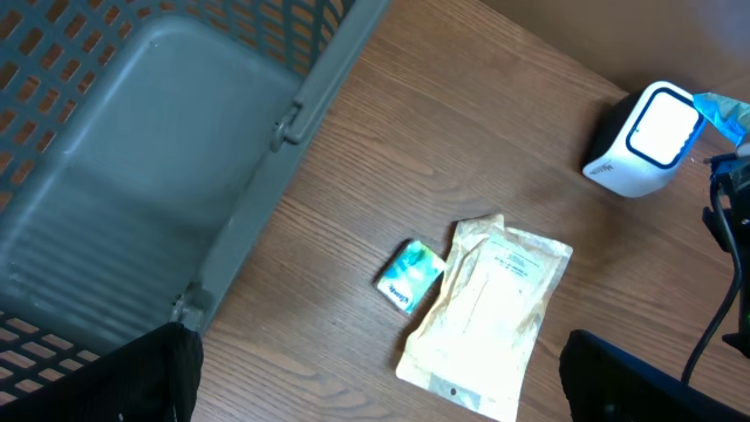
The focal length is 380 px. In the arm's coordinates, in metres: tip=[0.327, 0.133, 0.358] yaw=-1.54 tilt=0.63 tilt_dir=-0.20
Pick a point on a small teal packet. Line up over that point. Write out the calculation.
Small teal packet: pixel (415, 269)
Spot straight below the gripper: (323, 286)
Error right in the picture: about 0.103 m
Error up in the picture: about 0.022 m
Picture right, in the arm's axes = (cos(yaw), sin(yaw)) = (cos(-1.54), sin(-1.54)) = (0.031, -1.000)
Picture up, in the arm's axes = (-sin(yaw), cos(yaw)) = (1.000, 0.031)
Move = error right * picture right + error up * picture up = 0.103 * (0.031, -1.000) + 0.022 * (1.000, 0.031) = (0.025, -0.102) m
Goal = tip + move = (0.327, 0.133) + (0.025, -0.102) = (0.352, 0.031) m
Length of the move = sqrt(0.025^2 + (-0.102)^2) = 0.105 m
Lined up before the move (within 0.02 m)? 0.105 >= 0.02, so no
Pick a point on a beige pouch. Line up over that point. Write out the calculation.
Beige pouch: pixel (470, 345)
Spot straight below the gripper: (323, 286)
Error right in the picture: about 0.168 m
Error up in the picture: about -0.064 m
Picture right, in the arm's axes = (cos(yaw), sin(yaw)) = (cos(-1.54), sin(-1.54)) = (0.031, -1.000)
Picture up, in the arm's axes = (-sin(yaw), cos(yaw)) = (1.000, 0.031)
Move = error right * picture right + error up * picture up = 0.168 * (0.031, -1.000) + (-0.064) * (1.000, 0.031) = (-0.059, -0.170) m
Goal = tip + move = (0.327, 0.133) + (-0.059, -0.170) = (0.268, -0.037) m
Length of the move = sqrt((-0.059)^2 + (-0.170)^2) = 0.180 m
Lined up before the move (within 0.02 m)? 0.180 >= 0.02, so no
